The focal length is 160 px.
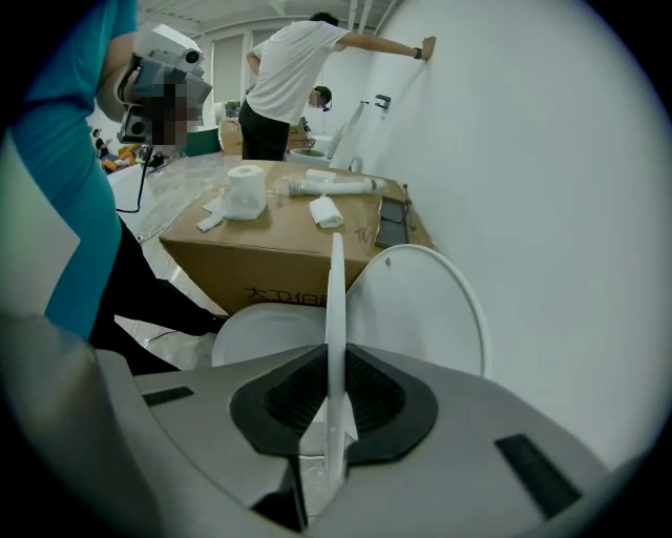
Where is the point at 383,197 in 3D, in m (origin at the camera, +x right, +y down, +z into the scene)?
(0.181, -0.282, 0.588)

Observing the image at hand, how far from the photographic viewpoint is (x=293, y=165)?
646 mm

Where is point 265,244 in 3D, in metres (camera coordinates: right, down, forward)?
(-0.174, -0.055, 0.352)

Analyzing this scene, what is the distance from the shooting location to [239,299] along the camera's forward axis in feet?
1.821

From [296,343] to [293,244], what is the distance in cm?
35.1

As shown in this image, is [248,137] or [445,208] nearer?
[445,208]

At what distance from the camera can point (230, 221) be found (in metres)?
0.380

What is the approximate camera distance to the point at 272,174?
0.564 metres

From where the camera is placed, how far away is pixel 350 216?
486mm

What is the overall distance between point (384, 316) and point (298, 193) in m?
0.478

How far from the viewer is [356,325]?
13.62 inches

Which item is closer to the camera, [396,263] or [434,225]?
[396,263]

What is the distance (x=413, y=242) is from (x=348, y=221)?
0.679ft

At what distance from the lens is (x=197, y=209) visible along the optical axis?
0.379 meters

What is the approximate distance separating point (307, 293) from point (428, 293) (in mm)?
391

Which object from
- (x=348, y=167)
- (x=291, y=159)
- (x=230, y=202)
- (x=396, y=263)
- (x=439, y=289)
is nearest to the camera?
(x=439, y=289)

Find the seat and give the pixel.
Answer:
(333, 315)

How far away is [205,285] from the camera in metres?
0.472
